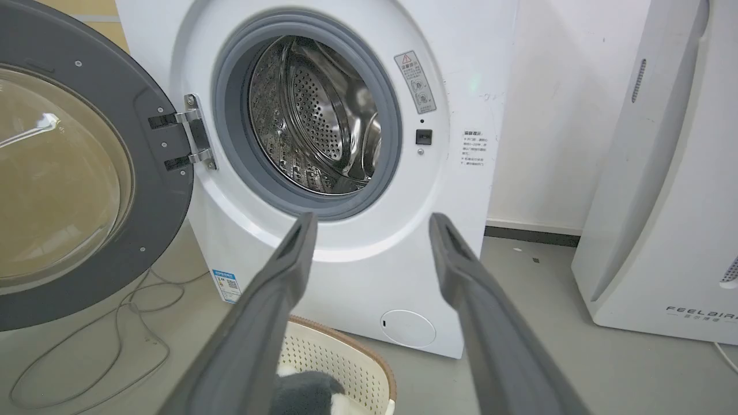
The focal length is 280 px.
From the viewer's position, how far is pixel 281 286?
80mm

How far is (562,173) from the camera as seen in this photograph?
2.680 feet

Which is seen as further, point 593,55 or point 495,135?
point 593,55

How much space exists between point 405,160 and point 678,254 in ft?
1.787

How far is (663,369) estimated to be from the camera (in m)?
0.542

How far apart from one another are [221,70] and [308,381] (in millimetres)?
521

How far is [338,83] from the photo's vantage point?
775mm

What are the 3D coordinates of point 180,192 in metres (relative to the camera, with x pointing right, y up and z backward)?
(-0.340, 0.021, -0.511)

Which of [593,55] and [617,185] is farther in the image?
[593,55]

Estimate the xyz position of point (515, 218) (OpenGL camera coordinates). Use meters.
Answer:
(0.483, -0.046, -0.923)

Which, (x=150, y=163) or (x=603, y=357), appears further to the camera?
(x=603, y=357)

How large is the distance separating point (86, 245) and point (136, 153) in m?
0.163

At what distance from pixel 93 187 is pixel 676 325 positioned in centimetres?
113.2

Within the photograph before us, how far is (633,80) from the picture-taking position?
1.754 feet

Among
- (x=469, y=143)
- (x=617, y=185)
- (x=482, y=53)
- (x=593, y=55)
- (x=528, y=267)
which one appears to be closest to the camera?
(x=482, y=53)

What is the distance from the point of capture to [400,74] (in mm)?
374

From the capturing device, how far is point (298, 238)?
0.317 feet

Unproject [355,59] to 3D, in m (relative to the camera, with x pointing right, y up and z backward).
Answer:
(-0.016, 0.193, -0.376)

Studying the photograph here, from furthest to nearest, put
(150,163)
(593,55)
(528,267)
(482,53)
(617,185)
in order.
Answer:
1. (528,267)
2. (593,55)
3. (617,185)
4. (150,163)
5. (482,53)

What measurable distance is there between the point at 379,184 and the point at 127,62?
418mm

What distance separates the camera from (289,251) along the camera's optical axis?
0.093 metres

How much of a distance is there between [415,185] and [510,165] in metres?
0.556

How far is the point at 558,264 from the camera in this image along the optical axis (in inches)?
33.00
